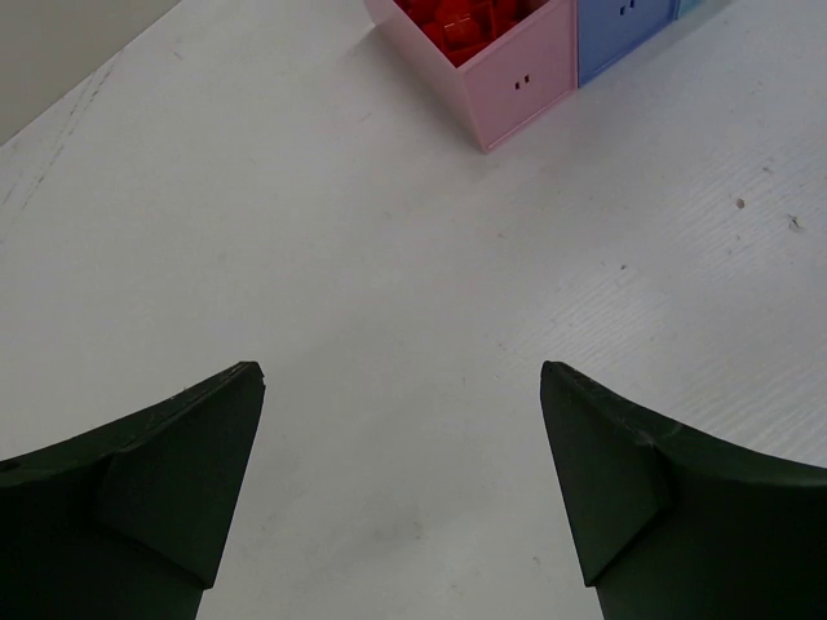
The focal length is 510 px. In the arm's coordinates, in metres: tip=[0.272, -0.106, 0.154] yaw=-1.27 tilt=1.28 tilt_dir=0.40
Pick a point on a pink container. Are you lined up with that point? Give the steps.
Pink container: at (523, 71)
Where the gripper would land, going straight down: (489, 438)
Gap right in the picture ≈ 0.041 m
Gap up in the picture ≈ 0.200 m
Picture right, in the arm's axes = (cos(yaw), sin(yaw)) = (cos(-1.27), sin(-1.27)) = (0.296, -0.955)
Picture up, in the arm's axes = (-sin(yaw), cos(yaw)) = (0.955, 0.296)
Move = gap right × picture right + gap up × picture up = 0.041 × (0.296, -0.955) + 0.200 × (0.955, 0.296) = (0.203, 0.020) m
Goal = tip + move = (0.272, -0.106) + (0.203, 0.020) = (0.475, -0.086) m
Length of the move = √(0.203² + 0.020²) = 0.204 m
Lined up (within 0.02 m)? 0.204 ≥ 0.02, so no
